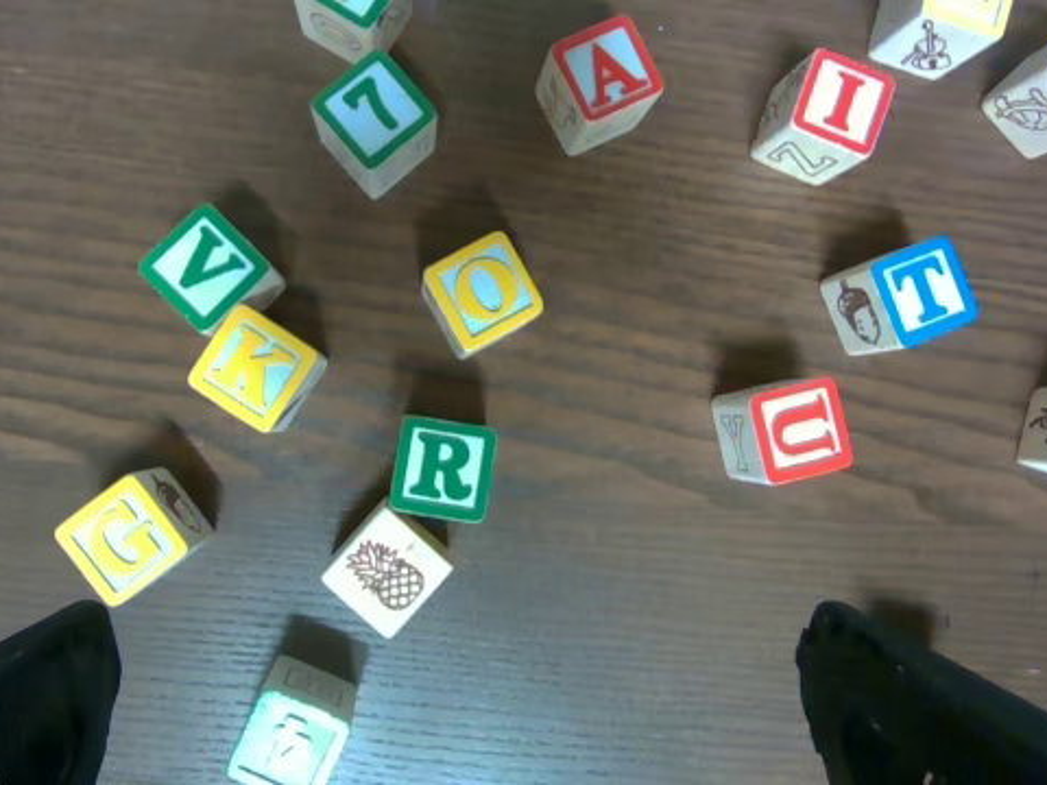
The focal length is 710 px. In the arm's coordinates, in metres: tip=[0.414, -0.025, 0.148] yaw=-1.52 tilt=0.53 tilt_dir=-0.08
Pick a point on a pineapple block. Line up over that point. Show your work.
Pineapple block: at (391, 568)
Spot straight below the gripper: (416, 529)
Offset right in the image ≈ -0.008 m
Offset up in the image ≈ -0.013 m
Image right, in the arm's axes = (cos(yaw), sin(yaw)) = (cos(-1.52), sin(-1.52)) = (0.051, -0.999)
Image up, in the arm's axes = (-sin(yaw), cos(yaw)) = (0.999, 0.051)
Move = offset right × image right + offset up × image up = -0.008 × (0.051, -0.999) + (-0.013) × (0.999, 0.051) = (-0.013, 0.007) m
New position = tip + move = (0.414, -0.025) + (-0.013, 0.007) = (0.401, -0.018) m
Distance to move = √((-0.013)² + 0.007²) = 0.015 m
Already lined up (within 0.02 m)? 0.015 < 0.02, so yes
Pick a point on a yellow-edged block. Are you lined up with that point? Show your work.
Yellow-edged block: at (483, 297)
Spot straight below the gripper: (416, 529)
Offset right in the image ≈ 0.020 m
Offset up in the image ≈ 0.072 m
Image right, in the arm's axes = (cos(yaw), sin(yaw)) = (cos(-1.52), sin(-1.52)) = (0.051, -0.999)
Image up, in the arm's axes = (-sin(yaw), cos(yaw)) = (0.999, 0.051)
Move = offset right × image right + offset up × image up = 0.020 × (0.051, -0.999) + 0.072 × (0.999, 0.051) = (0.073, -0.016) m
New position = tip + move = (0.414, -0.025) + (0.073, -0.016) = (0.487, -0.041) m
Distance to move = √(0.073² + (-0.016)²) = 0.075 m
Lined up (within 0.02 m)? 0.075 ≥ 0.02, so no
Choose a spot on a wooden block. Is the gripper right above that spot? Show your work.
Wooden block: at (138, 526)
Spot straight below the gripper: (416, 529)
Offset right in the image ≈ -0.085 m
Offset up in the image ≈ 0.000 m
Image right, in the arm's axes = (cos(yaw), sin(yaw)) = (cos(-1.52), sin(-1.52)) = (0.051, -0.999)
Image up, in the arm's axes = (-sin(yaw), cos(yaw)) = (0.999, 0.051)
Move = offset right × image right + offset up × image up = -0.085 × (0.051, -0.999) + 0.000 × (0.999, 0.051) = (-0.004, 0.085) m
New position = tip + move = (0.414, -0.025) + (-0.004, 0.085) = (0.410, 0.060) m
Distance to move = √((-0.004)² + 0.085²) = 0.085 m
Lined up (within 0.02 m)? 0.085 ≥ 0.02, so no
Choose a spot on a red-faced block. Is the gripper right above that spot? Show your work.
Red-faced block: at (779, 421)
Spot straight below the gripper: (416, 529)
Offset right in the image ≈ 0.116 m
Offset up in the image ≈ 0.034 m
Image right, in the arm's axes = (cos(yaw), sin(yaw)) = (cos(-1.52), sin(-1.52)) = (0.051, -0.999)
Image up, in the arm's axes = (-sin(yaw), cos(yaw)) = (0.999, 0.051)
Move = offset right × image right + offset up × image up = 0.116 × (0.051, -0.999) + 0.034 × (0.999, 0.051) = (0.040, -0.114) m
New position = tip + move = (0.414, -0.025) + (0.040, -0.114) = (0.454, -0.139) m
Distance to move = √(0.040² + (-0.114)²) = 0.121 m
Lined up (within 0.02 m)? 0.121 ≥ 0.02, so no
